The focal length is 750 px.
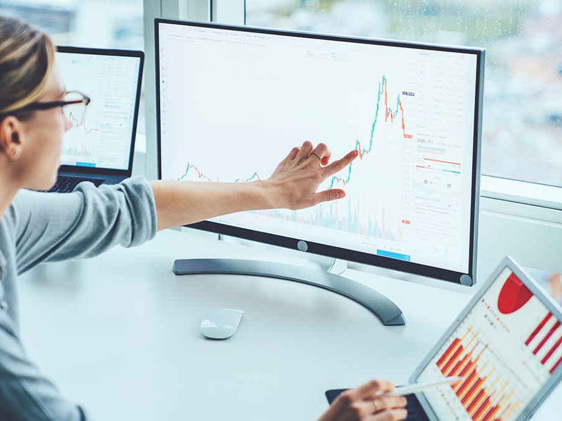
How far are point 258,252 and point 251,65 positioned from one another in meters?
0.43

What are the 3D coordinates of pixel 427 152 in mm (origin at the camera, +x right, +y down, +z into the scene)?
(241, -96, 1244)

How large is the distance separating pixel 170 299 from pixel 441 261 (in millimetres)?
492

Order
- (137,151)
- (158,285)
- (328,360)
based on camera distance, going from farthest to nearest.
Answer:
(137,151), (158,285), (328,360)

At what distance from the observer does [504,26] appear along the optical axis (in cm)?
147

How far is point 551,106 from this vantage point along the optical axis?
1.46m

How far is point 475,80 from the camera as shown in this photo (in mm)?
1169

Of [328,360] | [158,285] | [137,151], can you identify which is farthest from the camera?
[137,151]

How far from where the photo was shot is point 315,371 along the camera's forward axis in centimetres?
115

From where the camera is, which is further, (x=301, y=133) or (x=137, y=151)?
(x=137, y=151)

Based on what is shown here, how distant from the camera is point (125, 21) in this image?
1.93 m

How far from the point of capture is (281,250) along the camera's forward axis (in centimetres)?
165

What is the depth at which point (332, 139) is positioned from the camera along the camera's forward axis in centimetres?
133

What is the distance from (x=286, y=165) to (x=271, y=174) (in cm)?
5

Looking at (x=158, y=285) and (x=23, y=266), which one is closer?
(x=23, y=266)

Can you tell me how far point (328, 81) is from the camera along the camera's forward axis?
130cm

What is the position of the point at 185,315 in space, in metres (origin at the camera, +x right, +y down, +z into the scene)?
(-0.17, 0.19, 1.31)

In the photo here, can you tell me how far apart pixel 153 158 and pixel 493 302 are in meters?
1.02

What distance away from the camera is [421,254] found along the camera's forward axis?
4.26ft

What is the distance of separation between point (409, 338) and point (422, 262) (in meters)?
0.13

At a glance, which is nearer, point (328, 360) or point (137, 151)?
point (328, 360)

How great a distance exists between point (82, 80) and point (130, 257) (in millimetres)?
416

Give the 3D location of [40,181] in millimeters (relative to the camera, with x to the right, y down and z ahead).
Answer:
(-335, -40, 1023)
